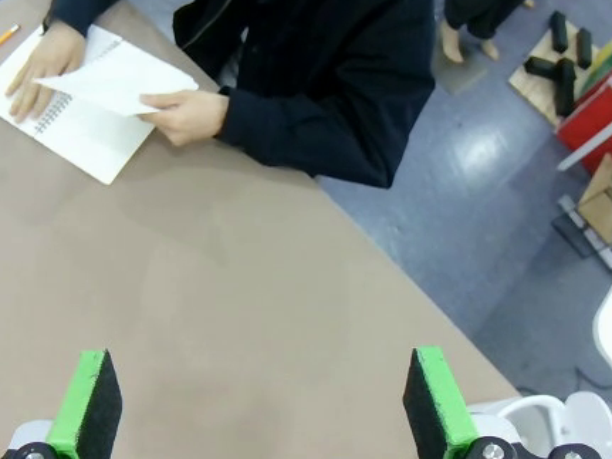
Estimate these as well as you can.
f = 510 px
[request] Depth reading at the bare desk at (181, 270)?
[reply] around 0.64 m
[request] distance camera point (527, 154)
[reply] around 2.03 m
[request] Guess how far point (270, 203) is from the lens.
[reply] around 0.70 m
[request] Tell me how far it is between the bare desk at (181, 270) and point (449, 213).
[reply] around 1.39 m
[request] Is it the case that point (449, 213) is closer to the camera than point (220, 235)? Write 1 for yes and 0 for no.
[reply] 0
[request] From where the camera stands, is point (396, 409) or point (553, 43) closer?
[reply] point (396, 409)
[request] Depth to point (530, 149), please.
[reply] around 2.05 m
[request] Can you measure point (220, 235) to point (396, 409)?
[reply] around 0.32 m
